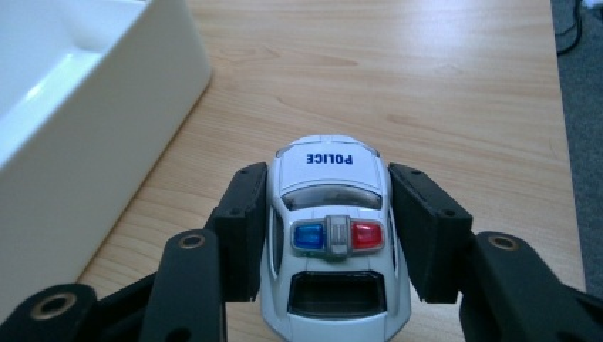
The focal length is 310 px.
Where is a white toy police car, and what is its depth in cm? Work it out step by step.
Location: (336, 292)
Opposite edges: (266, 238), (397, 238)
Apparent size = 397 - 266 = 131 px
Real size: about 3.6 cm
Depth = focal length * real size / apparent size = 310 * 3.6 / 131 = 8.5 cm
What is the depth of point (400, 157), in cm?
21.6
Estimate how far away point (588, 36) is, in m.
1.086
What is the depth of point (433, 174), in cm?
20.6
